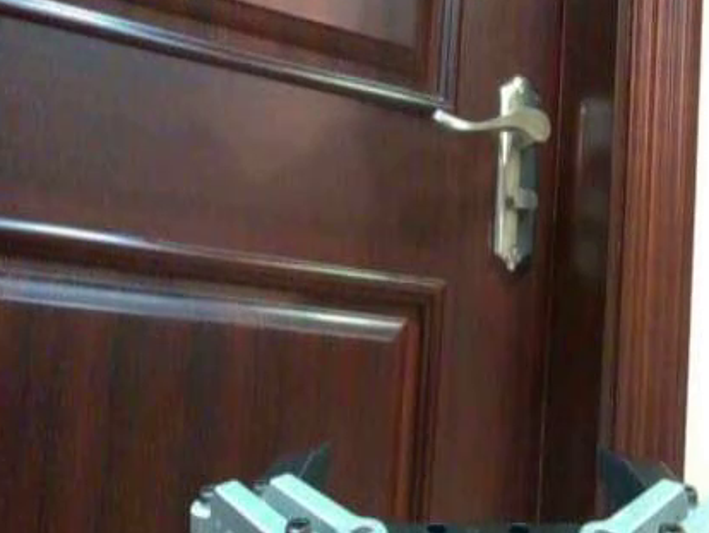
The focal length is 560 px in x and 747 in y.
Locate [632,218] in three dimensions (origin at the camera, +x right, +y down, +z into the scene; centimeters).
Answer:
(24.5, -3.2, 46.1)

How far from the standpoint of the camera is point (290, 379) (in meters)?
0.51

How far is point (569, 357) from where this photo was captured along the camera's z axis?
51.3 cm

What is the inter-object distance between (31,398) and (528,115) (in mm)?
451

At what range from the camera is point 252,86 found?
51.0cm

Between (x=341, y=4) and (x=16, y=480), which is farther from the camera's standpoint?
(x=341, y=4)

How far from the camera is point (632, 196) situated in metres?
0.46

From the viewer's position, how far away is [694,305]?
1.622 ft

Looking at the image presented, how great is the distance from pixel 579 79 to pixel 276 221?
317mm

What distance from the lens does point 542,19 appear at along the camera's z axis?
0.57 m

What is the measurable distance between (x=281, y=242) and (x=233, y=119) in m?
0.09

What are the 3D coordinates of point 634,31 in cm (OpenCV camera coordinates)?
(25.3, -16.0, 47.5)

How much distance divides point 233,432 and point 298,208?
0.511ft

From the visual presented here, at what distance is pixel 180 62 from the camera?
49.9 centimetres

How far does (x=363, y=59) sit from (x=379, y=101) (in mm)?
33

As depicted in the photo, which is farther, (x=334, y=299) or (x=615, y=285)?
(x=334, y=299)

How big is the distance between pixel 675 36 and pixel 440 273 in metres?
0.27

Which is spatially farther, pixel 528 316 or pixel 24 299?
pixel 528 316

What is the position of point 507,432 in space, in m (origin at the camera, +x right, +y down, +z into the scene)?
(0.154, 0.125, 0.541)

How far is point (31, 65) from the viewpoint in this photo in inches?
18.77

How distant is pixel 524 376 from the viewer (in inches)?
21.54
